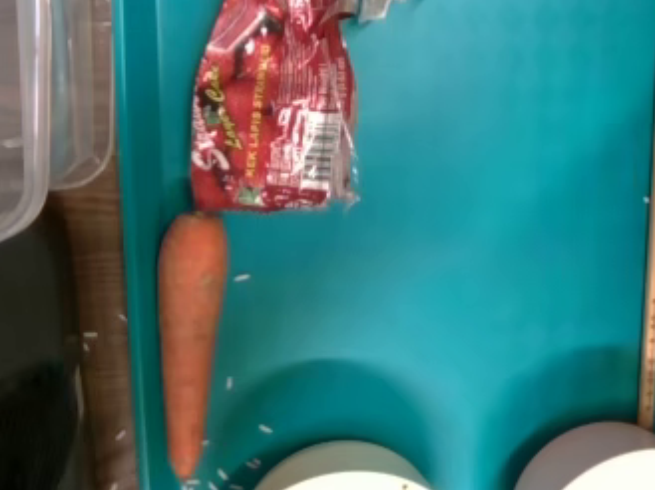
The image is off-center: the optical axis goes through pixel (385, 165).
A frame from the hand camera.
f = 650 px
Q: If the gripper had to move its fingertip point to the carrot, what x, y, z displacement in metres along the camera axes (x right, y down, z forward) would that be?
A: (-0.081, 0.000, 0.182)
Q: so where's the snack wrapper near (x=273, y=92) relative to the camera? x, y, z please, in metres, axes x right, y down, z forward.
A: (-0.048, -0.031, 0.278)
